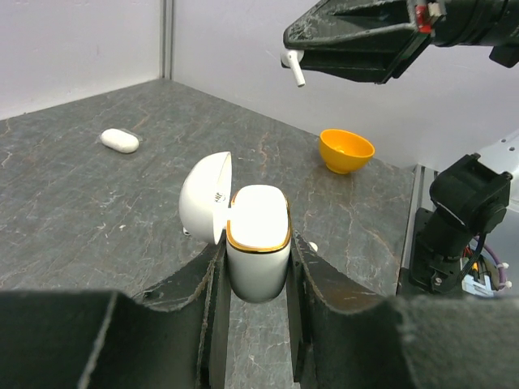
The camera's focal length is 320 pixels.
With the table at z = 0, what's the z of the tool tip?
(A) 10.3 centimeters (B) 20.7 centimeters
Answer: B
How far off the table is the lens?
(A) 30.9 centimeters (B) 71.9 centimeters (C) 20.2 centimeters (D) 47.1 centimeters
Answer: A
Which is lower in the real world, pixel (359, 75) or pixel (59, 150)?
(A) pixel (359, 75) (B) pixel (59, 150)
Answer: B
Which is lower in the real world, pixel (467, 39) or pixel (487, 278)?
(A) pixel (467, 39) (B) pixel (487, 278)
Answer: B
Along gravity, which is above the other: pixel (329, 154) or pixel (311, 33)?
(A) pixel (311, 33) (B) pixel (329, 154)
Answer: A
